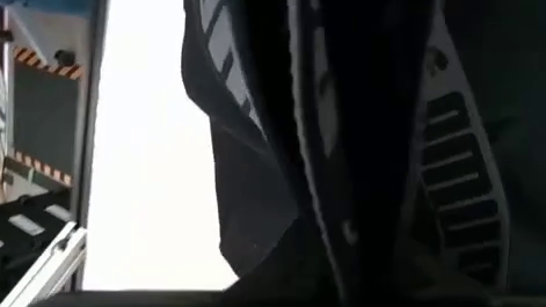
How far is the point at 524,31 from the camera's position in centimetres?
14.7

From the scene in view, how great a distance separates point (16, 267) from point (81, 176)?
0.614 feet

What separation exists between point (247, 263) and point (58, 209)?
1.219ft

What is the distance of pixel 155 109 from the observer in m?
0.246

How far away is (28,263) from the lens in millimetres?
388

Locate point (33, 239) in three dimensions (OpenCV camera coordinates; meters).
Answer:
(-0.259, 0.093, 0.422)

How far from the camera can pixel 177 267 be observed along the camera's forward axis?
0.846 feet

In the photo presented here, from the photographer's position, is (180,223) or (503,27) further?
(180,223)

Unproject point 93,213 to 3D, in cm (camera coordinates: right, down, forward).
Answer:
(-13.1, 4.4, 28.3)

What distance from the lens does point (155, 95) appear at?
244 millimetres

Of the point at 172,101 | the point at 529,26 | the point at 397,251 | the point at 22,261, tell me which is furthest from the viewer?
the point at 22,261

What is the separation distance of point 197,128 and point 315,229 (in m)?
0.165

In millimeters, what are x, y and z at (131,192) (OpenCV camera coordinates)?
(-97, 27, 266)

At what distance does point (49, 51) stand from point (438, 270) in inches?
69.18

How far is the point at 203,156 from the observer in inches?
9.19

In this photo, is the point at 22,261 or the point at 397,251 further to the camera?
the point at 22,261

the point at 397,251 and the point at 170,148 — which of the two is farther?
the point at 170,148

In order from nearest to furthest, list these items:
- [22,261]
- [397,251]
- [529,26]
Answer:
1. [397,251]
2. [529,26]
3. [22,261]

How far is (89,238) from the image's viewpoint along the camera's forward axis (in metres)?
0.290

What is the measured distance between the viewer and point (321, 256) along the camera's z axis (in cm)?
7.0

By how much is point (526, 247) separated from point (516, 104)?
6.5 centimetres

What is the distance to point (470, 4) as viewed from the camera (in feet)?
0.501

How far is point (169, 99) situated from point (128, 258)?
4.78 inches
